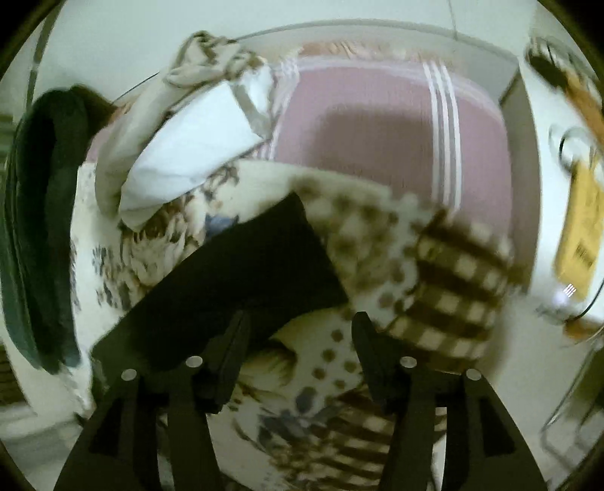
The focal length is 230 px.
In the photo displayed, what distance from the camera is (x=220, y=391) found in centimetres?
6.4

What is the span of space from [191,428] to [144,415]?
2.3 cm

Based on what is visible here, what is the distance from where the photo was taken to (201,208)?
19.4 centimetres

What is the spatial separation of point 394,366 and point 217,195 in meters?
0.18

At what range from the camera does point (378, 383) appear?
6.7 centimetres

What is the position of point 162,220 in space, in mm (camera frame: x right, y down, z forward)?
(-145, -33, 211)

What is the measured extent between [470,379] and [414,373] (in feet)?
0.07

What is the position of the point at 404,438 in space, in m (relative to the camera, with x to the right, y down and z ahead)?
(0.026, 0.047, 0.040)

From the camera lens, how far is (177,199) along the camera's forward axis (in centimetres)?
20.6

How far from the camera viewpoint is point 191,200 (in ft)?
0.66

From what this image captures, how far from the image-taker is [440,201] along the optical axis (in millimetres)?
135

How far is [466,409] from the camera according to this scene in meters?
0.04

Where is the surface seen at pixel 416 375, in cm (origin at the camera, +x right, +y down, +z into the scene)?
(3.9, 4.1, 6.2)

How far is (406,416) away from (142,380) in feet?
0.28

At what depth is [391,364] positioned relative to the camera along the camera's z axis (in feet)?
0.24

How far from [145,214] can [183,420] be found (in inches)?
9.28

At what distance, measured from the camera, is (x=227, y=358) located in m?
0.08
